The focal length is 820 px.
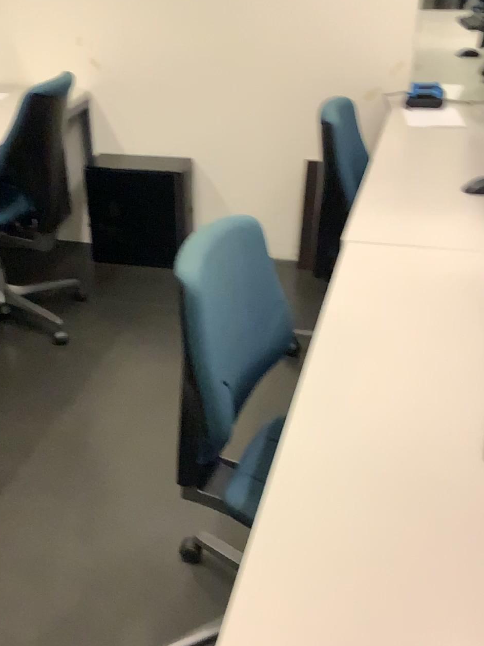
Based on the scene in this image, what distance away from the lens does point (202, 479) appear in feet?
5.57

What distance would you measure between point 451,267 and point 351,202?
0.65 metres

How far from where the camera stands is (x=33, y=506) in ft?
7.55

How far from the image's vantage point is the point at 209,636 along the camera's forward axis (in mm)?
1847

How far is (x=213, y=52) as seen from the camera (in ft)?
11.8

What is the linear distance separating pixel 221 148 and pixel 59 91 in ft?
2.48

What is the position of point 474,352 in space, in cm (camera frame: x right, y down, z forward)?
(45, 6, 162)

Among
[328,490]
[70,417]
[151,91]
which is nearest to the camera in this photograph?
[328,490]

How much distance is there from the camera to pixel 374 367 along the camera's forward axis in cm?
158

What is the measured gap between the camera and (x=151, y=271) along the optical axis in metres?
3.94

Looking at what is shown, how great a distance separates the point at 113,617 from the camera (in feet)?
6.34

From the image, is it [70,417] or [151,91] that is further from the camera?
[151,91]

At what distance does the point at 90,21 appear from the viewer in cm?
364

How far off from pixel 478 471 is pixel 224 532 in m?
1.03

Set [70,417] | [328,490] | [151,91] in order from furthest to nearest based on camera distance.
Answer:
[151,91], [70,417], [328,490]

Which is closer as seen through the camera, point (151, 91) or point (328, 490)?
point (328, 490)

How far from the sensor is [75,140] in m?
3.66

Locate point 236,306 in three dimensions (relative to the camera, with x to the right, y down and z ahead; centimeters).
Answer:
(-1, -3, 161)

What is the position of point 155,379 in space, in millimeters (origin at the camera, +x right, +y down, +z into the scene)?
(-315, 204, 2966)

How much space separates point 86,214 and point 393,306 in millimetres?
2401

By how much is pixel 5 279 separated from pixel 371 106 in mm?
1796

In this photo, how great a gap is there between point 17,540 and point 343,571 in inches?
53.4
